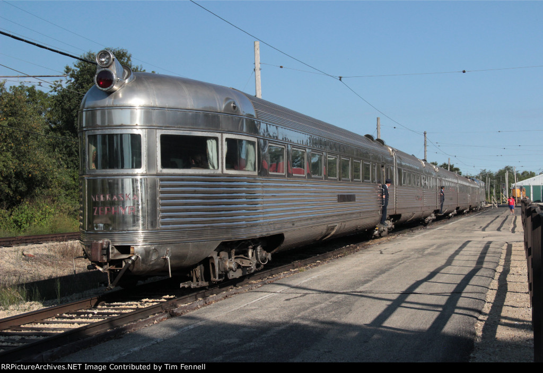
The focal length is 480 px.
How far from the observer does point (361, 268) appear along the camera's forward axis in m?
10.5

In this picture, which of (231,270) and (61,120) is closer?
(231,270)

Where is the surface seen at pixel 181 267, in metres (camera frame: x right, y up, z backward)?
(-1.38, -1.24, -7.46)

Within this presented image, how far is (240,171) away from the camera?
802 cm

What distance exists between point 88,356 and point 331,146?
8126mm

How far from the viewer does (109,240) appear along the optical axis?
275 inches

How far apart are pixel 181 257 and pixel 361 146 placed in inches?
329

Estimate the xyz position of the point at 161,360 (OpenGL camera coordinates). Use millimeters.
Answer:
(-1105, -1746, -4859)

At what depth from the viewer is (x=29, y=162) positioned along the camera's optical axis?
80.4 ft

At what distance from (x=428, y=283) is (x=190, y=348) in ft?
16.1

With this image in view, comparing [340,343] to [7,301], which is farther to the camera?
[7,301]

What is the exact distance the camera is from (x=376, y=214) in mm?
15539

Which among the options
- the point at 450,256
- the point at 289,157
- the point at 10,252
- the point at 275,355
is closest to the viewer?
the point at 275,355

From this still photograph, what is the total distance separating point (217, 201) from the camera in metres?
7.61

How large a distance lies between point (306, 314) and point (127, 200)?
119 inches

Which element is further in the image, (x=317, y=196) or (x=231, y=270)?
(x=317, y=196)

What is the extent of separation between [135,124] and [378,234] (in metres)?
11.7

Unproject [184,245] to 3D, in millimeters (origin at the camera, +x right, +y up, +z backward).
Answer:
(-1299, -882, -7254)

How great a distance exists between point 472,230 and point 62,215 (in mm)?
19674

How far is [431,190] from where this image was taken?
2498cm

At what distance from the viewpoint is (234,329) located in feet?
19.6

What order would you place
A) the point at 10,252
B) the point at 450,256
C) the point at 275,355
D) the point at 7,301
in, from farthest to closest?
the point at 10,252 → the point at 450,256 → the point at 7,301 → the point at 275,355

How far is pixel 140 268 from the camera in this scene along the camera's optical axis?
275 inches
